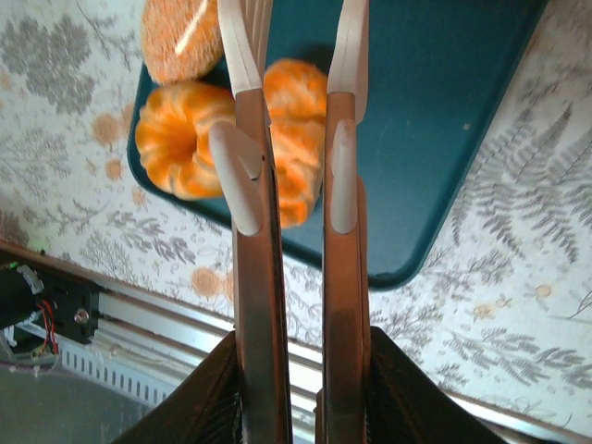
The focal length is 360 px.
> The ridged roll at x=294, y=139: which way does the teal tray at x=444, y=139 have to move to get there, right or left?
left
> Down or up — which way should the gripper shift in the frame to approach the ridged roll at x=294, y=139?
up
> If the gripper were moved 7 cm forward, would its fingertips pass beyond the teal tray at x=444, y=139? True or false?
false
> After a forward step of 30 cm, would the gripper's fingertips sit short of the ridged roll at x=294, y=139? True or false?
false
